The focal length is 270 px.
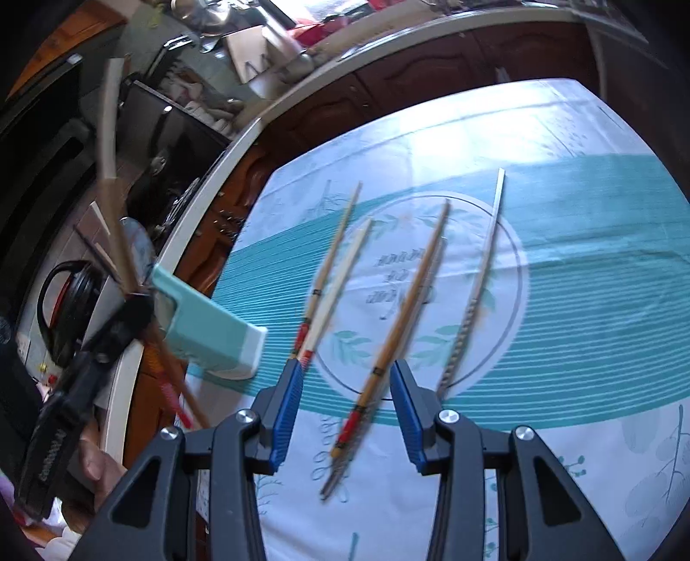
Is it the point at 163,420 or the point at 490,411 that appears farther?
the point at 163,420

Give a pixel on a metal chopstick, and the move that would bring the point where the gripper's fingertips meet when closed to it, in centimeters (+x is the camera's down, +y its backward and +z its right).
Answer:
[479, 280], offset (-4.9, -5.1, 9.8)

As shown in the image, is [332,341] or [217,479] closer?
[217,479]

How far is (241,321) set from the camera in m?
0.269

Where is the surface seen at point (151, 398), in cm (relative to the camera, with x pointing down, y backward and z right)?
(20.8, -40.6, -39.7)

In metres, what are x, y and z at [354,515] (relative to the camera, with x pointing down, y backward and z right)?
(0.158, -0.144, 0.007)

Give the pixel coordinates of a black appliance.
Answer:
(65,302)

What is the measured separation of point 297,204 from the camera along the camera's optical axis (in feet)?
1.318

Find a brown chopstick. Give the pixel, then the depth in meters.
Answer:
(409, 302), 0.204 meters

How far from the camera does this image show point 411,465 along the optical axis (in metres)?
0.145

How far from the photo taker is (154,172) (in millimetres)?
546

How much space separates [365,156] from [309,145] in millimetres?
572

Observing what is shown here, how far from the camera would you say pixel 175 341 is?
20.9cm

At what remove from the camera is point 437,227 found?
0.223 m

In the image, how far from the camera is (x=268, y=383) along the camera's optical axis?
9.98 inches

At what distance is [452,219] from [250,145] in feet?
2.408

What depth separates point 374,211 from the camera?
0.285 metres

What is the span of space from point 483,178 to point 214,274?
591 millimetres

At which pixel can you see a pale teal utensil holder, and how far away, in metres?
(207, 328), 0.232 metres

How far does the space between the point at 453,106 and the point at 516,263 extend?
0.309 m

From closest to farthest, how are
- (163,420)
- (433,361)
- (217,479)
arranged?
(217,479)
(433,361)
(163,420)
